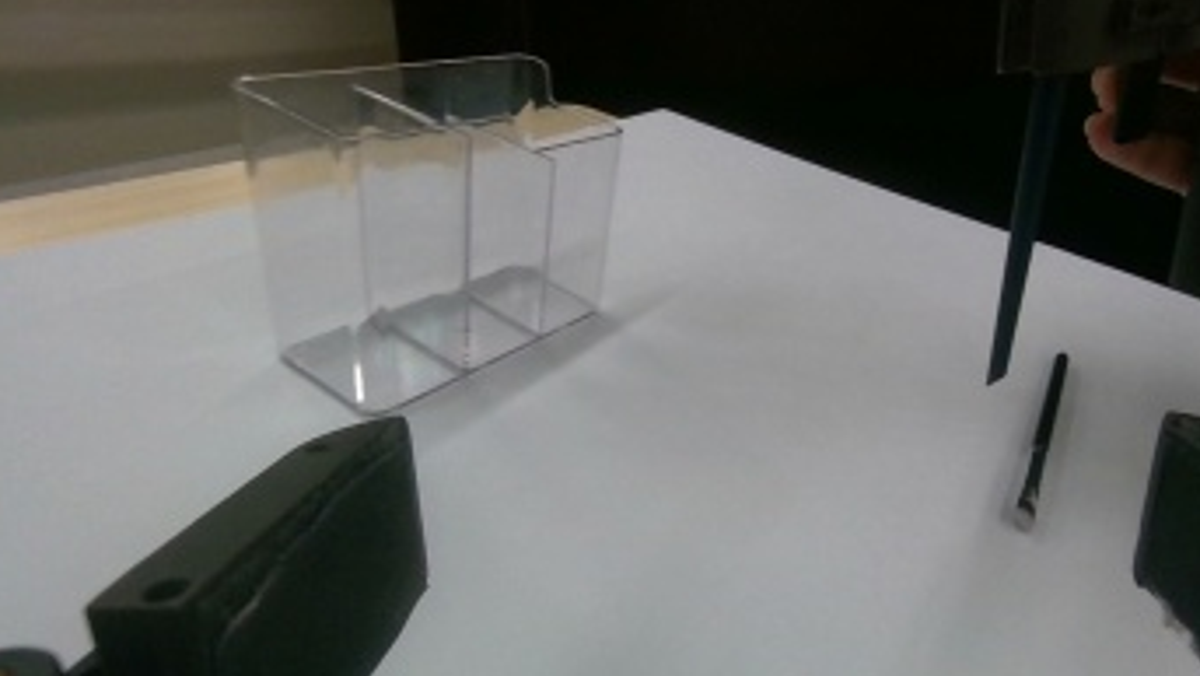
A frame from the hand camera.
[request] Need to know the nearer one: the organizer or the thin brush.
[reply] The organizer
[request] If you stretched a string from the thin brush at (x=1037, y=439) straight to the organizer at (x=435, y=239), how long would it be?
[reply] 25.6 cm
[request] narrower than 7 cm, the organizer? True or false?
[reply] False
